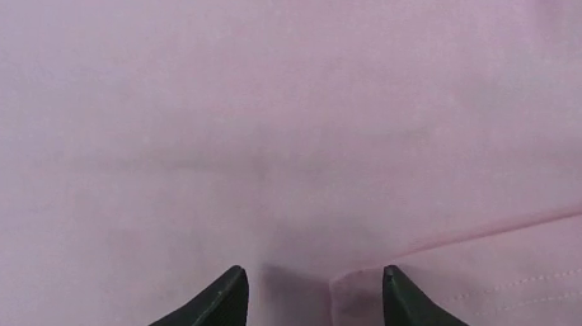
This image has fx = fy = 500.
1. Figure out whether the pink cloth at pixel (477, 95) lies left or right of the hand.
right
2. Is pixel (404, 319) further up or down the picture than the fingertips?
down
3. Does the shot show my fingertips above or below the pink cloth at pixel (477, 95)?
below
